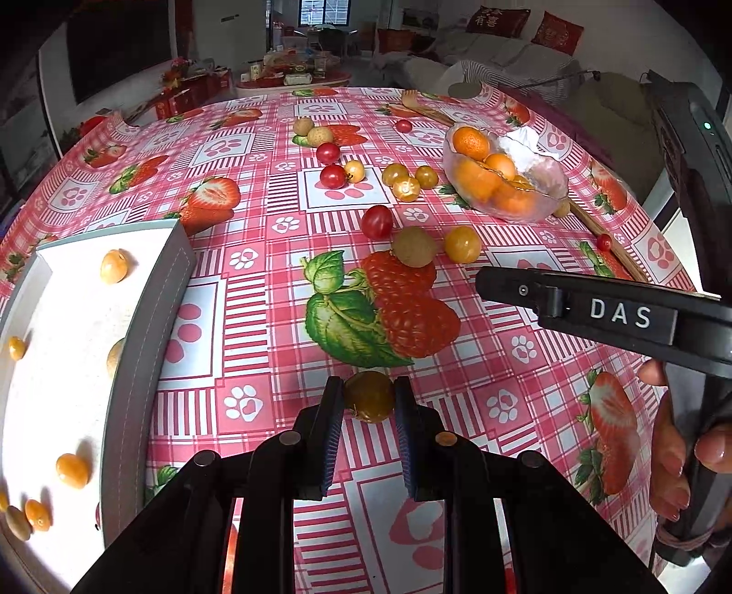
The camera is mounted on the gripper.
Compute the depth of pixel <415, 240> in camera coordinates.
16.1 cm

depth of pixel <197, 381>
12.3 cm

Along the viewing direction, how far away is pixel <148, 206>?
19.7 cm

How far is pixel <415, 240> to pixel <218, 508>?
15.8 cm

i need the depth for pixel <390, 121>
33.0 cm

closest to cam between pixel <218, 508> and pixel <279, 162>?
Pixel <218, 508>

